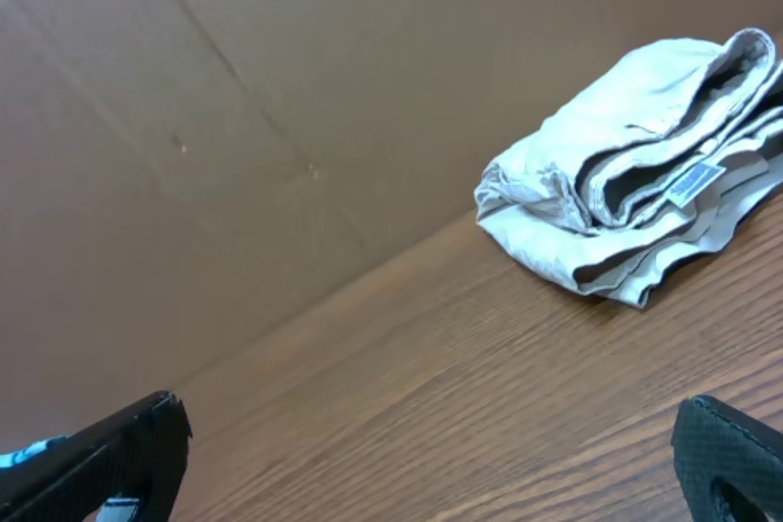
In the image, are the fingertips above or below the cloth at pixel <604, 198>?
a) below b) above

a

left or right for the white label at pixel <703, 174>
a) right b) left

a

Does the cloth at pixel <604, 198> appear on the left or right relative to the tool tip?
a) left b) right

b

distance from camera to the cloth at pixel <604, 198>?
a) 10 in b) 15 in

b

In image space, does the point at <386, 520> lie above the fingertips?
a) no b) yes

a

